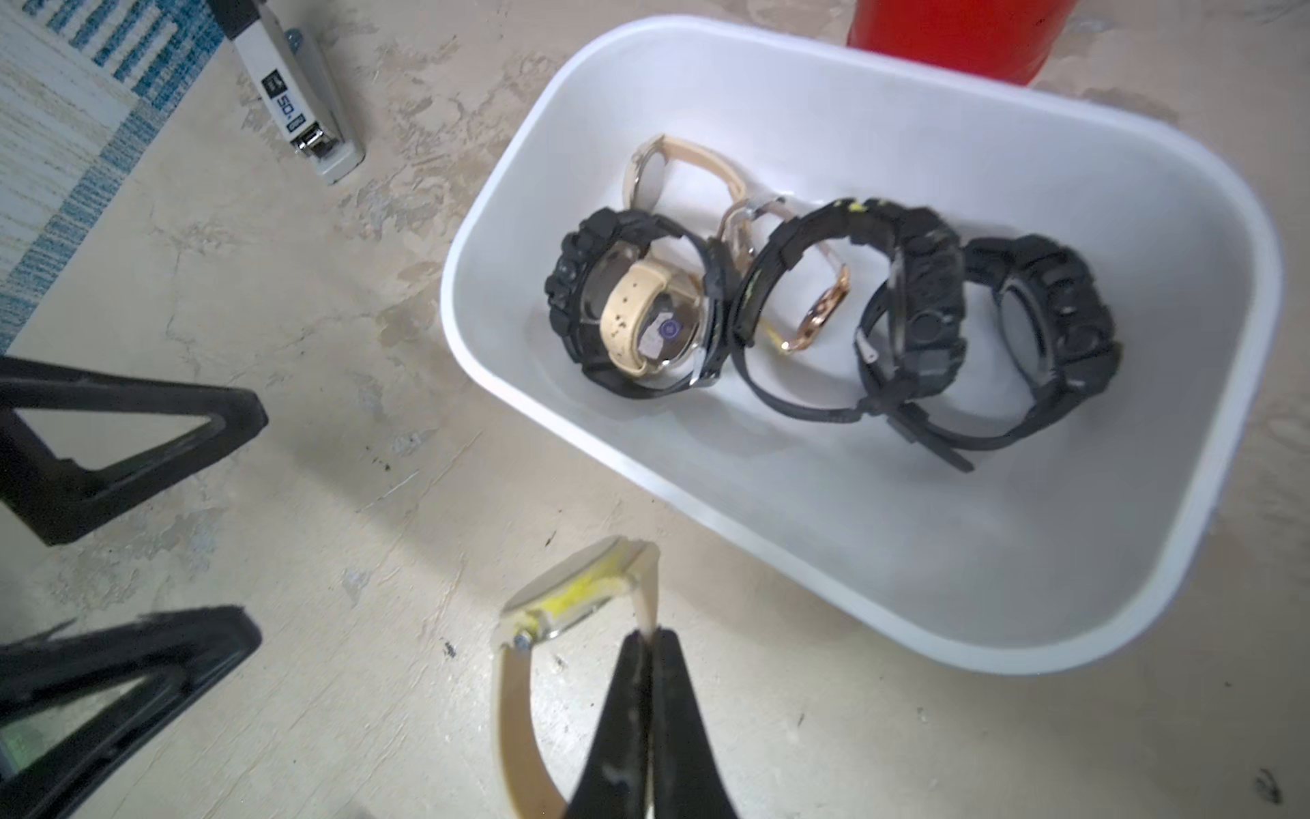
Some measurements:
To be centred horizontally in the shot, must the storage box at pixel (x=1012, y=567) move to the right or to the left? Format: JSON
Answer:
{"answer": "left"}
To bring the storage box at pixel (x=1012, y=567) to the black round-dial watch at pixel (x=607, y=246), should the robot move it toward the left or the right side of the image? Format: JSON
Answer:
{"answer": "left"}
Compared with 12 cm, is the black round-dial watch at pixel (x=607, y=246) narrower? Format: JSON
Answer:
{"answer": true}
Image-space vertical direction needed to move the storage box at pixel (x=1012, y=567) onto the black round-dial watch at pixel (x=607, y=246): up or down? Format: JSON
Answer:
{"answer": "up"}
